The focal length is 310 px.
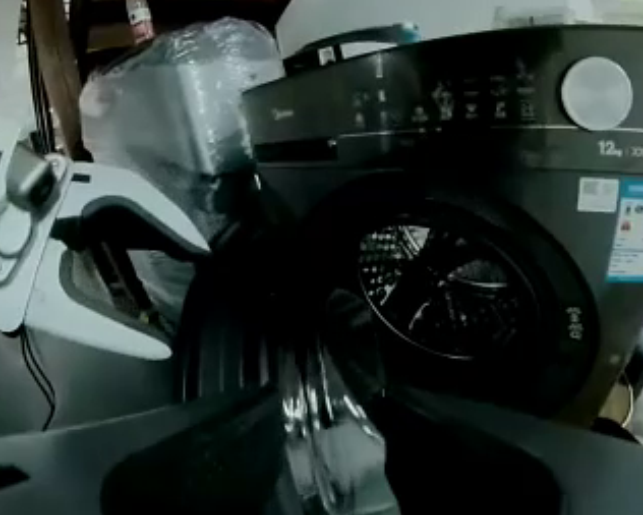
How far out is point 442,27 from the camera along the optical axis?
126.5 centimetres

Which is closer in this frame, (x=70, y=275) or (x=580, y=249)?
(x=70, y=275)

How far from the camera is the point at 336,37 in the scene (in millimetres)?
1128

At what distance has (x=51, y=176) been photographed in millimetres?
147

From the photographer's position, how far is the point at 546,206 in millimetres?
269

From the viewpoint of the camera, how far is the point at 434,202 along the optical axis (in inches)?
13.64

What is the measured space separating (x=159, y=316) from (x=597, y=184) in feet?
4.668

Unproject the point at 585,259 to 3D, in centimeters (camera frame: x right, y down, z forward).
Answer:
(27.9, 0.6, 26.5)

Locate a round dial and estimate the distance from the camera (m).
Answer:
(595,96), 0.188 m

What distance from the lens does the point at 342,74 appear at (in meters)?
0.335

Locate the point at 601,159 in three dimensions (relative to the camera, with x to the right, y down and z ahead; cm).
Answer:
(26.2, -8.8, 21.7)

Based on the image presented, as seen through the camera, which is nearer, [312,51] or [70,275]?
[70,275]

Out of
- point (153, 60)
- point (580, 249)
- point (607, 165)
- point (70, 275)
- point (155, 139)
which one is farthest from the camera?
point (155, 139)

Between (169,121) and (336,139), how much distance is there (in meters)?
0.556

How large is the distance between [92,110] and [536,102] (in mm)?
1126

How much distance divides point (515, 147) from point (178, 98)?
755 millimetres

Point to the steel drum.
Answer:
[462,265]

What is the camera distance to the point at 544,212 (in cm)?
27.2

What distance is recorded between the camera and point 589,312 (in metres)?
0.289
